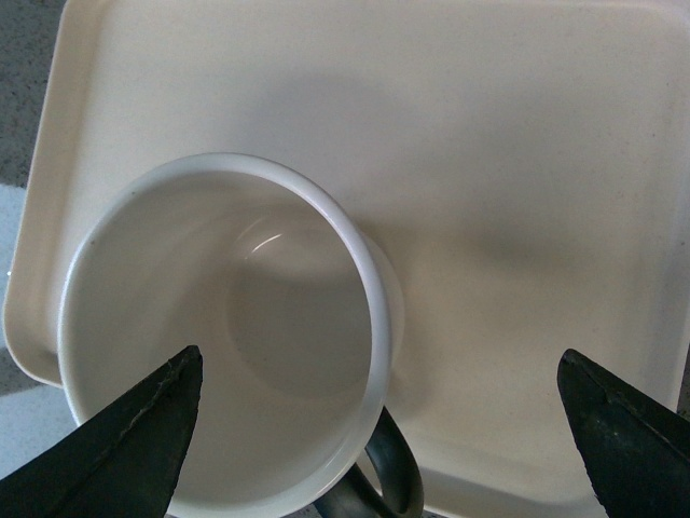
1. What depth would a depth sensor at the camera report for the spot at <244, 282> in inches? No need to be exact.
8
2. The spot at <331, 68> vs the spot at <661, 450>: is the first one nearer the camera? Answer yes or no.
no
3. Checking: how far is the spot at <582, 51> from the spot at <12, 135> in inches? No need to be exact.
11
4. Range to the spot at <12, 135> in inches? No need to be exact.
9
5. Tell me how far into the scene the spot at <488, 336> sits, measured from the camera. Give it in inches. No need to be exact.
7
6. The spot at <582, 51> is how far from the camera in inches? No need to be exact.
7
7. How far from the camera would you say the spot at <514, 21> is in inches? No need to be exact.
7
